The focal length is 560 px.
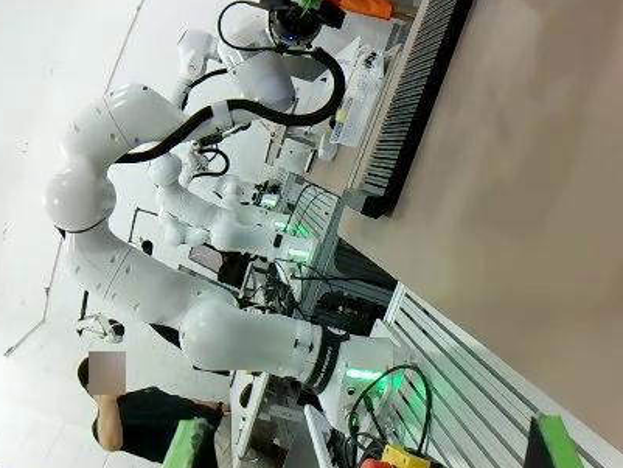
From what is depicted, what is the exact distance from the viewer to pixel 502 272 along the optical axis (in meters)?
0.494

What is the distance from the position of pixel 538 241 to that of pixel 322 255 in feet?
5.378

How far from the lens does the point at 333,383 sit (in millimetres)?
988

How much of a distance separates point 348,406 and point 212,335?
0.279 m

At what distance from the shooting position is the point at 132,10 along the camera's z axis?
4602 mm

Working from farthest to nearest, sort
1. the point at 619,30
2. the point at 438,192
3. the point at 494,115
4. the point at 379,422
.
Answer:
the point at 379,422
the point at 438,192
the point at 494,115
the point at 619,30

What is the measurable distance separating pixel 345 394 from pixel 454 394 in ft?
0.813

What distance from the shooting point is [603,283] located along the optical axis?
1.161ft

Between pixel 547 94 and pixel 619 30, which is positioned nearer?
pixel 619 30

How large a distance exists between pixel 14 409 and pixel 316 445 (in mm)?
3390

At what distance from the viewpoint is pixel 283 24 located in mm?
843

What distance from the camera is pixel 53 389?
13.341 ft

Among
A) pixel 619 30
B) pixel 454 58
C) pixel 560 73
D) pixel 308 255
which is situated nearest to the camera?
pixel 619 30

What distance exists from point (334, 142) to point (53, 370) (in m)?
3.406

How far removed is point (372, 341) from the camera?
102.8cm

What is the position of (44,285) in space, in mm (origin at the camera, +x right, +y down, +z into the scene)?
(-2632, 467, 5065)

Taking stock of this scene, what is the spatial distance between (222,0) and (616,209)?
16.130ft

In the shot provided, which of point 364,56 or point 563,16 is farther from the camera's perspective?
point 364,56

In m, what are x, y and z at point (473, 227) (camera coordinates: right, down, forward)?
(0.173, -0.008, 0.583)

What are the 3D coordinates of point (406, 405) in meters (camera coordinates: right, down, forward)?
(0.159, 0.289, 0.908)

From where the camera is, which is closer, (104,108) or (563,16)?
(563,16)

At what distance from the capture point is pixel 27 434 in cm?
335.7

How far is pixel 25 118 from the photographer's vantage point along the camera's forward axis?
15.390 feet
